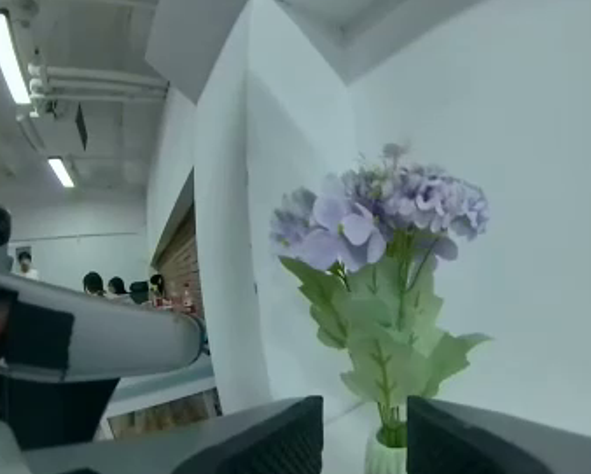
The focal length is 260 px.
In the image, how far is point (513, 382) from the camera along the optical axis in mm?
215

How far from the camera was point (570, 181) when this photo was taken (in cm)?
18.5

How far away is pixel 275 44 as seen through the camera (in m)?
0.432

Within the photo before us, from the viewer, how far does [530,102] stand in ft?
0.715

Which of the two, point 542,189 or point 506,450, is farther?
point 542,189

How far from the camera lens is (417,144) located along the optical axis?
0.361 metres

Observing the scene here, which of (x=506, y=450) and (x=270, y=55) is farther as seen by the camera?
(x=270, y=55)

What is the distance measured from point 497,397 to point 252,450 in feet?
1.120

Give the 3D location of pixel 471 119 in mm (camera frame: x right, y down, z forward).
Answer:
(219, -163, 286)

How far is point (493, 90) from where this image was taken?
257mm

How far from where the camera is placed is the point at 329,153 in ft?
1.466

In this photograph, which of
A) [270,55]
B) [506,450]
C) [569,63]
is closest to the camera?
[506,450]

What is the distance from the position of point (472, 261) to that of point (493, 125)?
178 mm

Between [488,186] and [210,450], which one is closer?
[210,450]

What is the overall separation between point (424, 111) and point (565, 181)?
0.224 m

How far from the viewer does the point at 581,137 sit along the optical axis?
6.75 inches

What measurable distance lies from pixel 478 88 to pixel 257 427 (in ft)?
1.349

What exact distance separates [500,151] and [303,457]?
0.357m

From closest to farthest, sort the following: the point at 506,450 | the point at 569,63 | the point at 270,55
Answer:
1. the point at 506,450
2. the point at 569,63
3. the point at 270,55

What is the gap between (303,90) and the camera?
1.460 feet

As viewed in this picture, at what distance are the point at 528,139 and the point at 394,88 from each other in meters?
0.240

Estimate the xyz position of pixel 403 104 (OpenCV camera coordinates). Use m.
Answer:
(0.161, -0.219, 0.383)

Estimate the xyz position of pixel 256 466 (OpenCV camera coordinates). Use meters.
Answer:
(-0.015, 0.063, 0.060)
